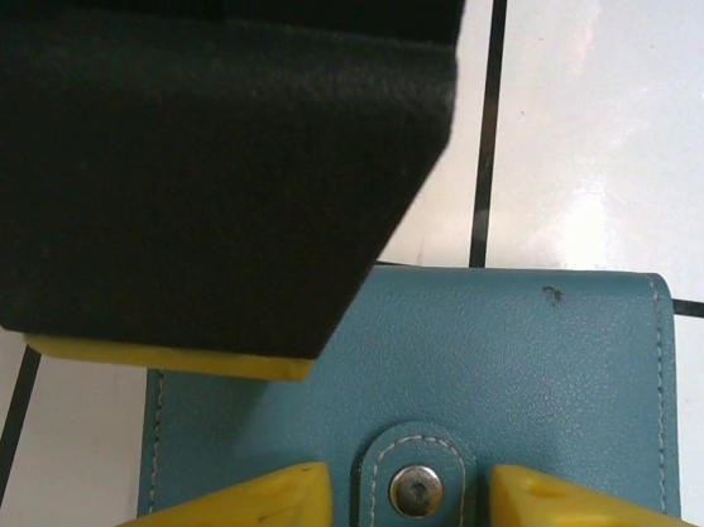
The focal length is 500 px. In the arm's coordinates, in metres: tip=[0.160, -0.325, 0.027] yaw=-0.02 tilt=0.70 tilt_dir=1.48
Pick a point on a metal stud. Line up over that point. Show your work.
Metal stud: pixel (416, 490)
Going straight down, the gripper lands at: (409, 488)
Error right in the image ≈ 0.002 m
Error up in the image ≈ 0.000 m
Image right, in the arm's axes = (cos(yaw), sin(yaw)) = (cos(-0.02), sin(-0.02)) = (1.000, -0.020)
Image up, in the arm's axes = (-sin(yaw), cos(yaw)) = (0.020, 1.000)
Move = error right × image right + error up × image up = 0.002 × (1.000, -0.020) + 0.000 × (0.020, 1.000) = (0.002, 0.000) m
New position = tip + move = (0.160, -0.325) + (0.002, 0.000) = (0.162, -0.325) m
Length of the move = √(0.002² + 0.000²) = 0.002 m
Lined up already (within 0.02 m)? 0.002 < 0.02, so yes
